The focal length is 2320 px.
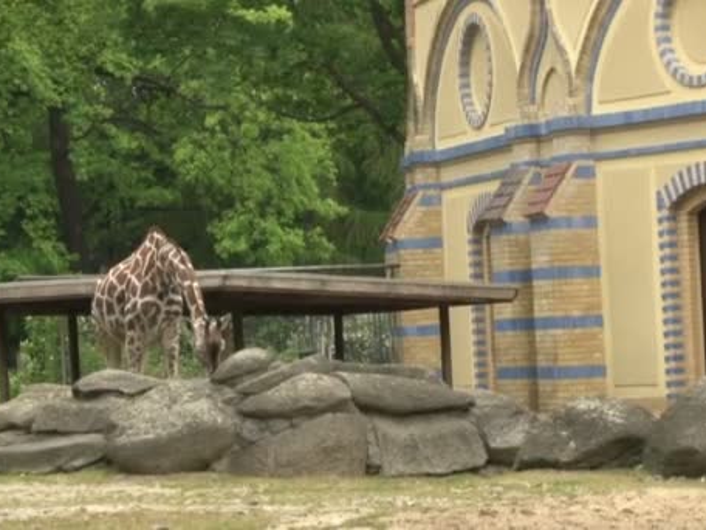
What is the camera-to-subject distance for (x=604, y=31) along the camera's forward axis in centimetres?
3147

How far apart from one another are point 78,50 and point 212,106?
3062mm

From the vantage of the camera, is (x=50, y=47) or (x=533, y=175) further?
(x=50, y=47)

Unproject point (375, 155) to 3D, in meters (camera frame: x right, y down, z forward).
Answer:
(0.53, -2.60, 55.32)

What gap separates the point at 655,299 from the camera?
103 feet

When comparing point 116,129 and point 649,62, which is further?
point 116,129

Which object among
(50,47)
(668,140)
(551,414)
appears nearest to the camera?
(551,414)

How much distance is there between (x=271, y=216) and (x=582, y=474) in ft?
69.8

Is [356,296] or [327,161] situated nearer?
[356,296]

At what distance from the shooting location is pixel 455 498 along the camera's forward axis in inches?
747

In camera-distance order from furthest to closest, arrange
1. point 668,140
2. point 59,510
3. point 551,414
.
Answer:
1. point 668,140
2. point 551,414
3. point 59,510

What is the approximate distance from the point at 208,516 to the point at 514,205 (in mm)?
15465

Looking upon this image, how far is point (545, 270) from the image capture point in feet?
103

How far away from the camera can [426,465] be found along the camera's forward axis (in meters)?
21.6

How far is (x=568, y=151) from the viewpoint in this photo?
104 feet

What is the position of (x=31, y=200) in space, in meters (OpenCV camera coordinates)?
(-5.93, -1.19, 42.82)

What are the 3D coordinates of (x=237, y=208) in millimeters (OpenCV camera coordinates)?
(-2098, -1028, 42231)

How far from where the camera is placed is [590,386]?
31565 mm

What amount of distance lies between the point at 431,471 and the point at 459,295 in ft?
18.0

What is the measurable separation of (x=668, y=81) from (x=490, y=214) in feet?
11.6

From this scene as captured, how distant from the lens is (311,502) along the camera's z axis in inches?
726

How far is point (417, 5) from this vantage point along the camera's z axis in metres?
37.5

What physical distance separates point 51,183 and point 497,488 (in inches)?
1055
